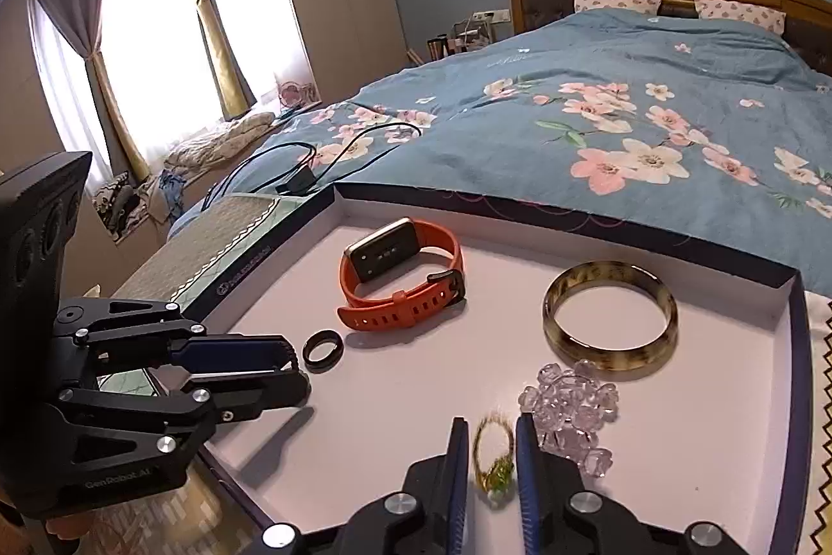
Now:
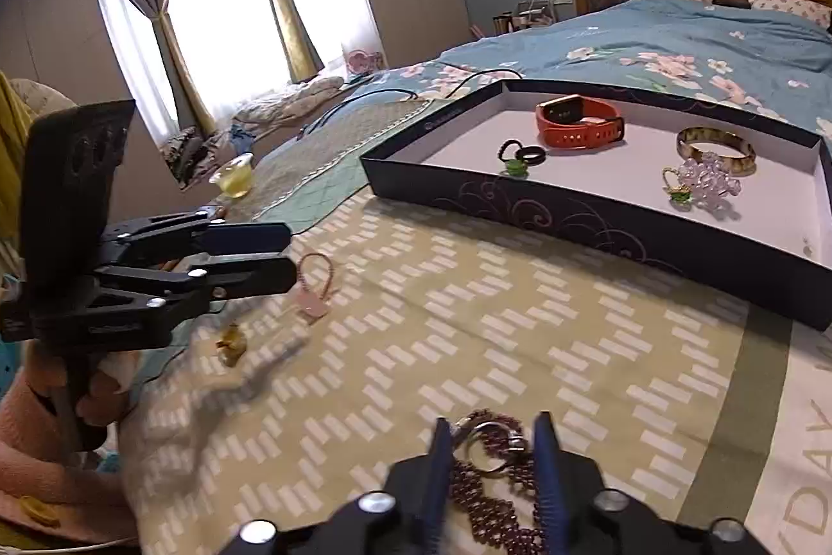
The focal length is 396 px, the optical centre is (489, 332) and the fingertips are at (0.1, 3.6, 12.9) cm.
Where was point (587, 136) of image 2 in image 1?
[397, 314]
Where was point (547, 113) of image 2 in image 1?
[358, 261]
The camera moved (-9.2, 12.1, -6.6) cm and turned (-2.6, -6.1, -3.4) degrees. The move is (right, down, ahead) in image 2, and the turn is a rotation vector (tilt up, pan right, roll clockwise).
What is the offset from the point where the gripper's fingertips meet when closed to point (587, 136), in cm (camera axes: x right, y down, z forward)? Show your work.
Match in image 1: (397, 314)
Lens distortion: too large to triangulate
Depth ≈ 25.2 cm
Right of the camera ≈ 7.0 cm
Down from the camera ≈ -14.1 cm
From the fingertips = (right, down, depth) - fingertips = (7.0, -14.1, 25.2) - (0.1, 3.6, 12.9) = (6.9, -17.7, 12.3) cm
Between the fingers? no
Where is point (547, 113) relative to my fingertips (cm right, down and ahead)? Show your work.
Match in image 1: (358, 261)
Lens distortion: too large to triangulate
Depth ≈ 27.8 cm
Right of the camera ≈ 4.7 cm
Down from the camera ≈ -17.5 cm
From the fingertips = (right, down, depth) - fingertips = (4.7, -17.5, 27.8) - (0.1, 3.6, 12.9) = (4.6, -21.1, 14.9) cm
Between the fingers? no
